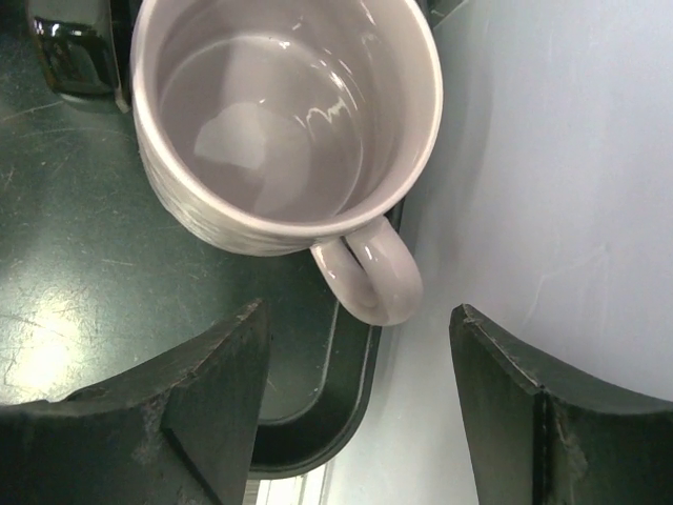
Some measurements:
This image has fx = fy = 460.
(1) am I lined up on the black tray near [75, 283] to within 0.05 metres
(yes/no)
Solution: no
(2) In the direction the gripper is pointing, how far off is the black tray near [75, 283]? A rough figure will do.
Solution: approx. 0.03 metres
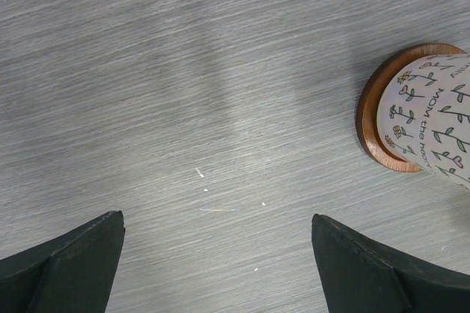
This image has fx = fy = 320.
(3) In the direction the gripper is pointing, how far off is the white patterned cup near [455, 99]? A rough figure will do.
Solution: approx. 0.08 metres
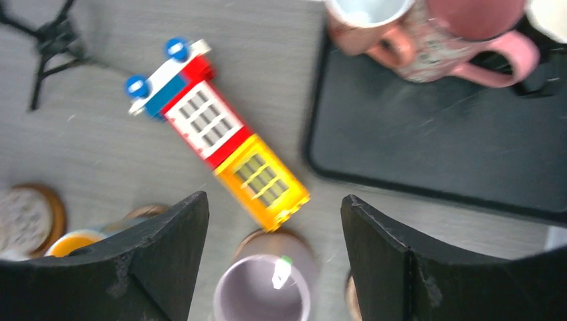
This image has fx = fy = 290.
(4) In the direction the gripper is pointing, how far off is the pink cup near [459, 28]? A rough figure will do.
Solution: approx. 0.16 metres
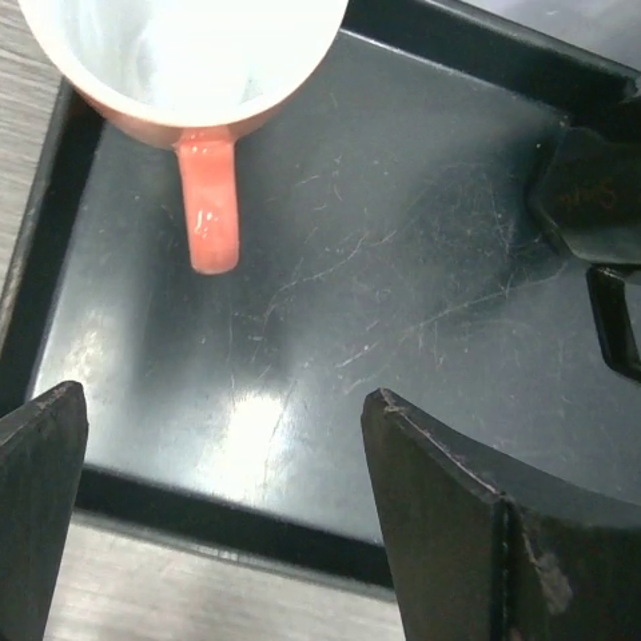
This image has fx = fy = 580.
(5) In the direction the gripper is pointing, how far off is the pink mug near [188, 67]? A rough figure will do.
Solution: approx. 0.15 metres
